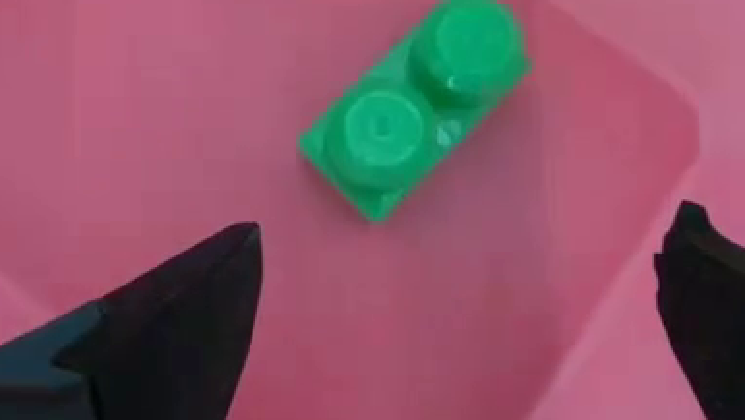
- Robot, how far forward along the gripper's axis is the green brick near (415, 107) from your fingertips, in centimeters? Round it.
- 5 cm
